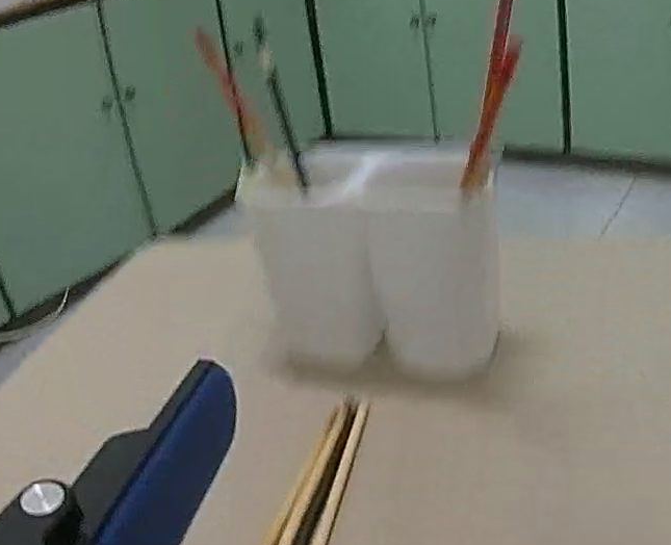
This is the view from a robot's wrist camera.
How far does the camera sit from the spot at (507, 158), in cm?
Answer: about 200.3 cm
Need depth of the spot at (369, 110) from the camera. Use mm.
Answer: about 2228 mm
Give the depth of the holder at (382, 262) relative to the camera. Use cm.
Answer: about 36.1 cm
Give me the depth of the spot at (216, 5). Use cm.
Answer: about 182.9 cm
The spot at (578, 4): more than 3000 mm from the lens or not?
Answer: no
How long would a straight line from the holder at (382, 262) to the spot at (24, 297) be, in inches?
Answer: about 56.8 in
